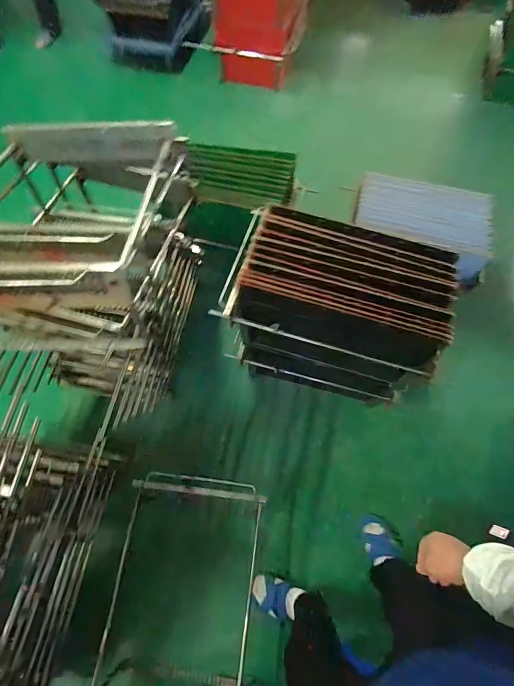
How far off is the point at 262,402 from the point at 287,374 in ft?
0.530

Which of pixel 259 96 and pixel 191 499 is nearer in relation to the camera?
pixel 191 499

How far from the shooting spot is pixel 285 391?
1.486 m

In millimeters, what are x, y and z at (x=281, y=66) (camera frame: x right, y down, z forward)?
(130, -1492, 1974)

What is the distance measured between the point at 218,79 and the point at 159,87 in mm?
369

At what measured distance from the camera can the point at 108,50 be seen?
7.062 ft

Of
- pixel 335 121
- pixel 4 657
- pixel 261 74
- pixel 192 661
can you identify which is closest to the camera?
pixel 4 657

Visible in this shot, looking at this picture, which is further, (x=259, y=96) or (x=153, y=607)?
(x=259, y=96)

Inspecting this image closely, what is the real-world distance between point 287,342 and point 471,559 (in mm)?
995

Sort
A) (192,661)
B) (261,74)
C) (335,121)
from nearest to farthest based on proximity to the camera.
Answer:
(192,661), (261,74), (335,121)

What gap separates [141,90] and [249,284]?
76.94 inches

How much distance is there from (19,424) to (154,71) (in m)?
2.335

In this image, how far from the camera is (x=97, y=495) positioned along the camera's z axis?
1101mm

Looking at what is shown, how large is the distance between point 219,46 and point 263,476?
7.332 feet

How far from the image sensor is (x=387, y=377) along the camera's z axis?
1.329m

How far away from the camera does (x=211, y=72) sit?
2102 mm

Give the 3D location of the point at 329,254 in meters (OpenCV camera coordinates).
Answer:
(0.197, -0.241, 1.002)

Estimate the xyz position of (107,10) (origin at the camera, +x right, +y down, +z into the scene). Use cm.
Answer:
(-83.8, -186.2, 205.3)

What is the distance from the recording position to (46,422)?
1382mm

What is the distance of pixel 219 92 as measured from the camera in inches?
84.82

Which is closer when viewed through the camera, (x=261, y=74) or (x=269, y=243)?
(x=269, y=243)

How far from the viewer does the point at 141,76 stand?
218.3 cm

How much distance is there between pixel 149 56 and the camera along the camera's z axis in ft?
7.101
